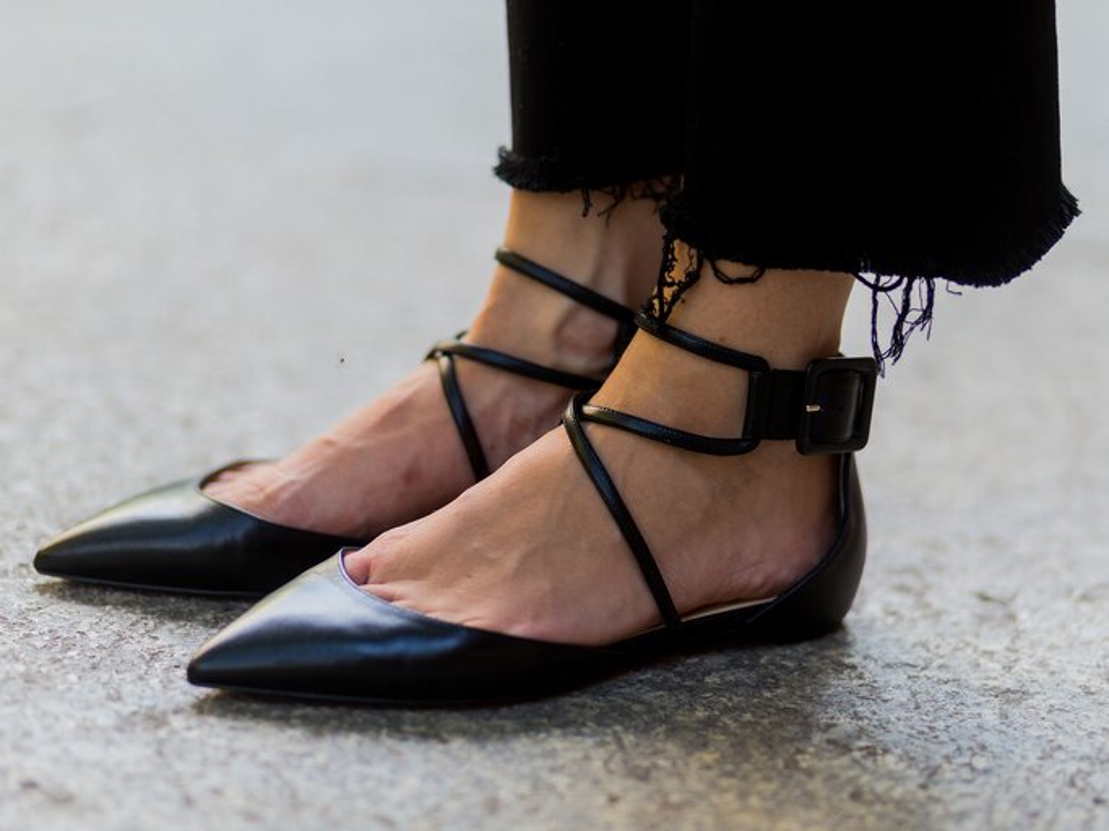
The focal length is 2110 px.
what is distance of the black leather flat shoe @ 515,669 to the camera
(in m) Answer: 0.763 metres
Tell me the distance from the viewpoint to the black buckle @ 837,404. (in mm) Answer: 807 millimetres
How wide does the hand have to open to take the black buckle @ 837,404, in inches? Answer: 1.0 inches
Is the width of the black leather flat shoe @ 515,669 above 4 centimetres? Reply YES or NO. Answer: YES
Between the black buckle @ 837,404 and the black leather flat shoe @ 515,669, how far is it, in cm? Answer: 16.1 centimetres
